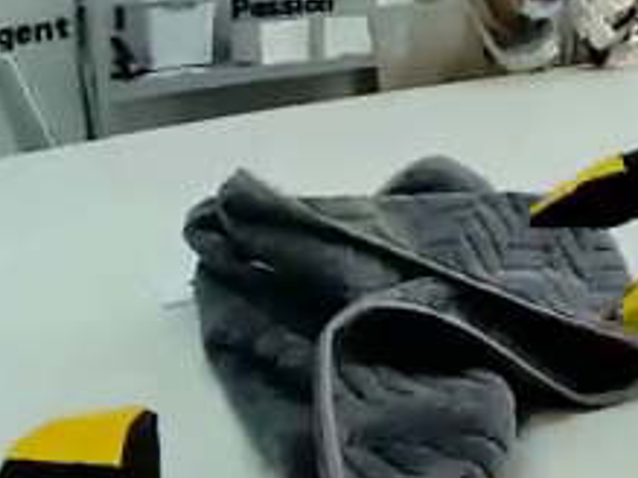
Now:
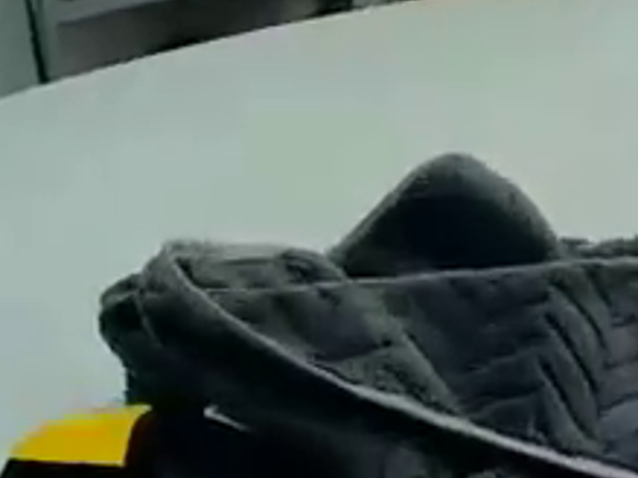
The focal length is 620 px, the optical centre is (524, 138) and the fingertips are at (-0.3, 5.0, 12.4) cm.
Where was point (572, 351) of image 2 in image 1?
[487, 231]
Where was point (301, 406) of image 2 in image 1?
[310, 239]
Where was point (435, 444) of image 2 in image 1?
[391, 262]
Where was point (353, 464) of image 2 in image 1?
[337, 268]
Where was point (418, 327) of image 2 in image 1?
[391, 216]
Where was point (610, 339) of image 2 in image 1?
[517, 231]
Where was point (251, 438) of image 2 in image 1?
[277, 275]
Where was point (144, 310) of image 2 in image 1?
[221, 207]
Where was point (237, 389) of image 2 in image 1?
[272, 239]
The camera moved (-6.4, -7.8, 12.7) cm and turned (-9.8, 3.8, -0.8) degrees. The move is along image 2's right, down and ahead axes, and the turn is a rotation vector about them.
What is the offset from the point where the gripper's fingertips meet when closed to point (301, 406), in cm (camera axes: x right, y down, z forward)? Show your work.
In image 1: (310, 239)
Lens distortion: too large to triangulate
Estimated depth ≈ 17.4 cm
Right of the camera ≈ -7.1 cm
Down from the camera ≈ 8.5 cm
Offset = (right, down, depth) − fingertips = (-7.1, 8.5, 17.4) − (-0.3, 5.0, 12.4) = (-6.8, 3.5, 5.0) cm
If I closed now, would that point be between the fingertips? no
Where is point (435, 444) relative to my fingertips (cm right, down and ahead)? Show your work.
In image 1: (391, 262)
Lens distortion: too large to triangulate
Estimated depth ≈ 17.0 cm
Right of the camera ≈ -2.7 cm
Down from the camera ≈ 9.2 cm
Offset = (right, down, depth) − fingertips = (-2.7, 9.2, 17.0) − (-0.3, 5.0, 12.4) = (-2.4, 4.2, 4.6) cm
If I closed now, would that point be between the fingertips? no
